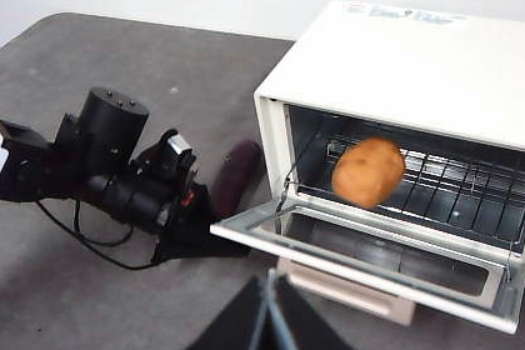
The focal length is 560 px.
1. Answer true or false: the orange-brown potato is to the left of the dark purple eggplant.
False
2. Which way, left or right, should the view swing so the shot moves off the dark purple eggplant and onto the orange-brown potato?
Right
